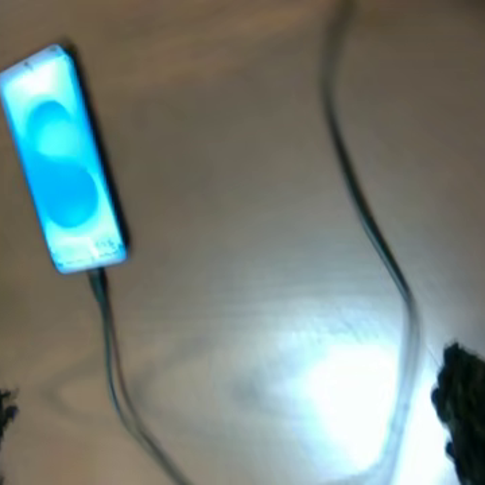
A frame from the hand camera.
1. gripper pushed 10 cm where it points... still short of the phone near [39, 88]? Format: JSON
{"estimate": true}
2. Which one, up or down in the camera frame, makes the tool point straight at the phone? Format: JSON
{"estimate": "up"}
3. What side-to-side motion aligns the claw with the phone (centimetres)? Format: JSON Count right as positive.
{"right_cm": -12.1}
